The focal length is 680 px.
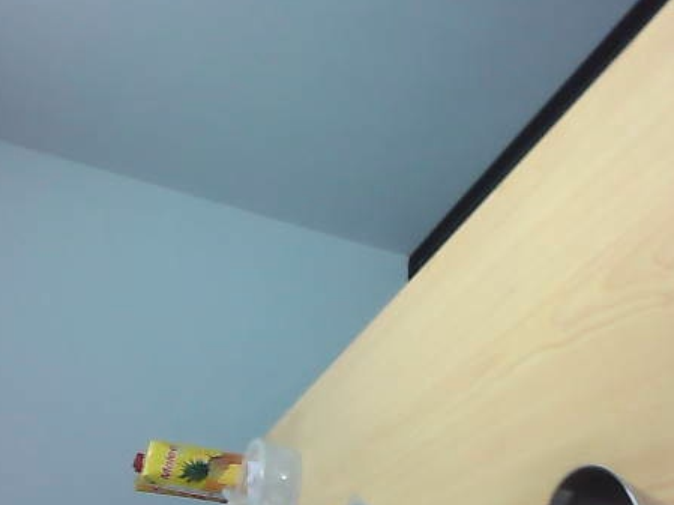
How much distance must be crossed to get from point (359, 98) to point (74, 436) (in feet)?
4.651

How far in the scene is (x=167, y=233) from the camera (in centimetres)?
268.4

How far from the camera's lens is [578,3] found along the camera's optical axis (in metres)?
1.920

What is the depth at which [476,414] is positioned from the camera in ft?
2.107

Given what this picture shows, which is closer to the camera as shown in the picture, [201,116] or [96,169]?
[201,116]

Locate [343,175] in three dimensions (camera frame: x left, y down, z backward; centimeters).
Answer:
(-2.3, -29.7, -262.0)

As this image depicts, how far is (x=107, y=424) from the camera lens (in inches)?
87.98

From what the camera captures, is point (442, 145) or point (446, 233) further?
point (446, 233)

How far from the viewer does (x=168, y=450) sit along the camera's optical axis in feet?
4.438

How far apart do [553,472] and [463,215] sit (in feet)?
7.538

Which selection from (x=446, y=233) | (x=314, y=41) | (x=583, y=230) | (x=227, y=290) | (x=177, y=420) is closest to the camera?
(x=583, y=230)

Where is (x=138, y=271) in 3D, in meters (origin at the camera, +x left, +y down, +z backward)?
(0.732, 0.070, -2.554)

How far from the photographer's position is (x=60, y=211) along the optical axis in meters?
2.562

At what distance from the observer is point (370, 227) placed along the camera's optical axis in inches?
114.09

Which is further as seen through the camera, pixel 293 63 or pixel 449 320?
pixel 293 63

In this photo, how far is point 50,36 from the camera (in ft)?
7.064

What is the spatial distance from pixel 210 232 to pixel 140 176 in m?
0.344

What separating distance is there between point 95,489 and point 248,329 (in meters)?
0.757

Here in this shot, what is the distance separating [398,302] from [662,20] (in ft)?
1.638

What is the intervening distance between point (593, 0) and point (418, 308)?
57.19 inches

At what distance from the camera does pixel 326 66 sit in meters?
2.172

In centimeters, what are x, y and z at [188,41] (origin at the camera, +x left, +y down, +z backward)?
(45.7, -64.9, -212.6)

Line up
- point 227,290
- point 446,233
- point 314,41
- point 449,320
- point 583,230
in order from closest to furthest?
point 583,230, point 449,320, point 314,41, point 227,290, point 446,233
